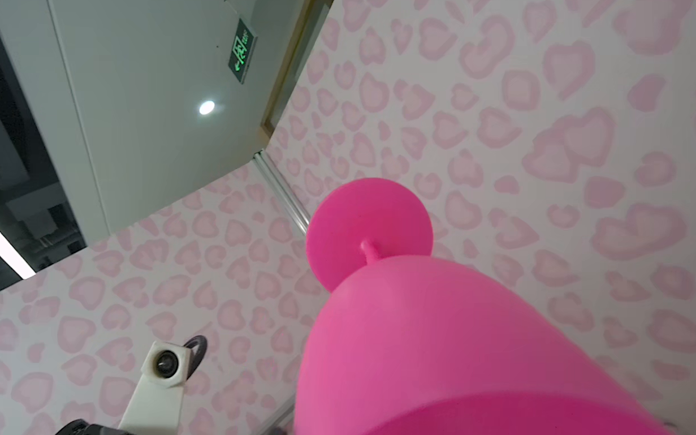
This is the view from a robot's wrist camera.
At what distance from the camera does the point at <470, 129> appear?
0.651 m.
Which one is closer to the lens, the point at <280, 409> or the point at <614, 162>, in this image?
The point at <614, 162>.
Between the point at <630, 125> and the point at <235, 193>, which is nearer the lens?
The point at <630, 125>.
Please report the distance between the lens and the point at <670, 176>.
0.509 m.
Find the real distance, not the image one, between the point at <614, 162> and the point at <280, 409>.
0.719 m.
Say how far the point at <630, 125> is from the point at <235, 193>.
0.802 m.
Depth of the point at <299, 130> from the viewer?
0.929 m.
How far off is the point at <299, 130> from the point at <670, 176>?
0.664 m.
